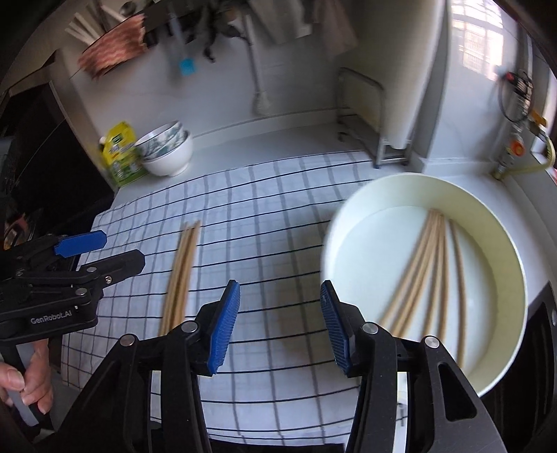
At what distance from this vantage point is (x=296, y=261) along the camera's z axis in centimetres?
29.1

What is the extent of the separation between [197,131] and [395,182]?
0.482 meters

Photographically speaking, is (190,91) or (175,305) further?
(190,91)

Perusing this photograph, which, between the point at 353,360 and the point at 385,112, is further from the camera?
the point at 385,112

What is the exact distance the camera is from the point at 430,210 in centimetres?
27.2

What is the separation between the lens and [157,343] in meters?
0.069

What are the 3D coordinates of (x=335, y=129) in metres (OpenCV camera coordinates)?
(0.141, -0.272, 0.480)

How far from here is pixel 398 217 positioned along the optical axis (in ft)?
0.902

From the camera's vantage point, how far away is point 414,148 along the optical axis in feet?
1.119

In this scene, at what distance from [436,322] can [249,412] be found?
0.781 ft

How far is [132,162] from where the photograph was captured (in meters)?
0.469

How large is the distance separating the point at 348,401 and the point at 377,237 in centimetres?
20.7

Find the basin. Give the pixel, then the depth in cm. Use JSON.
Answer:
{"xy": [411, 184], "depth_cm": 25.6}

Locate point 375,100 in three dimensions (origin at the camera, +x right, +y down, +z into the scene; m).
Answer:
(0.169, -0.242, 0.292)

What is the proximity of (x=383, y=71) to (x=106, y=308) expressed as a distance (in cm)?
64.0

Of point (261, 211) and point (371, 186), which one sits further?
point (261, 211)

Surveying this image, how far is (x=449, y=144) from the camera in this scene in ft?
0.956

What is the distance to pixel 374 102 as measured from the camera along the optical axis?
0.984ft
